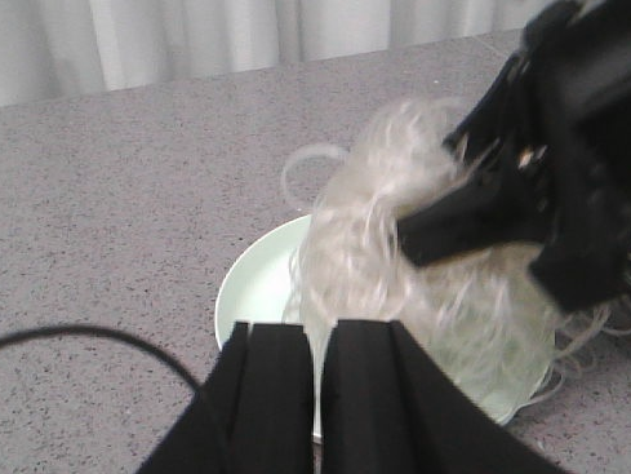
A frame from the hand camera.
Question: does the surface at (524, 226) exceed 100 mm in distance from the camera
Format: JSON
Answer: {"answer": true}

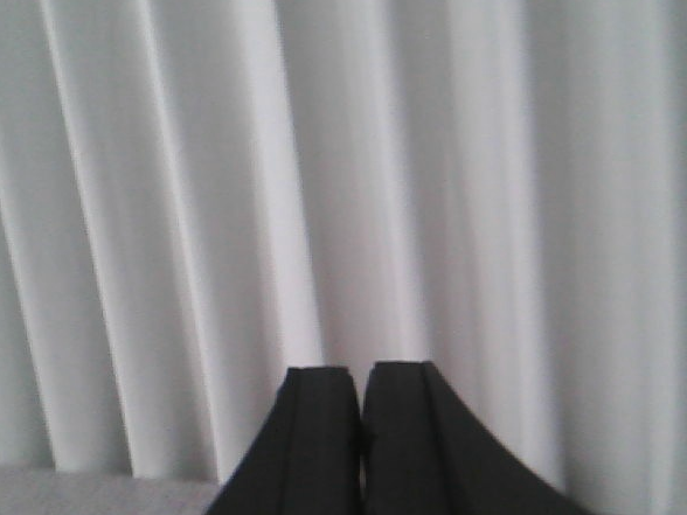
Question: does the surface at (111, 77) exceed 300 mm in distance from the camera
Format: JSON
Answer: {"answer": true}

